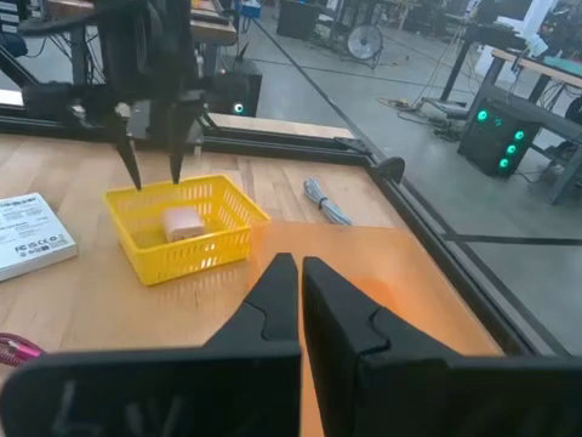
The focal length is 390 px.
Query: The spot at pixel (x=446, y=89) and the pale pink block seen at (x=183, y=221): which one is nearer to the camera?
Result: Of the two, the spot at pixel (x=446, y=89) and the pale pink block seen at (x=183, y=221), the one nearest the camera is the pale pink block seen at (x=183, y=221).
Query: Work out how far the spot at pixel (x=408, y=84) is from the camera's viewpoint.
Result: Seen from the camera, the spot at pixel (x=408, y=84) lies at a depth of 481.2 centimeters.
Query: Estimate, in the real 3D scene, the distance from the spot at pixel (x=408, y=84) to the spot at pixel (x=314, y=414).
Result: The vector from the spot at pixel (x=408, y=84) to the spot at pixel (x=314, y=414) has a length of 503.0 centimeters.
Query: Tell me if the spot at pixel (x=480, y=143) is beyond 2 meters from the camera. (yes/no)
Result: yes
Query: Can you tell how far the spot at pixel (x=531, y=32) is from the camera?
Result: The spot at pixel (x=531, y=32) has a depth from the camera of 362.4 centimeters.
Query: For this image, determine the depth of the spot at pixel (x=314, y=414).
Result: The spot at pixel (x=314, y=414) is at a depth of 31.2 centimeters.
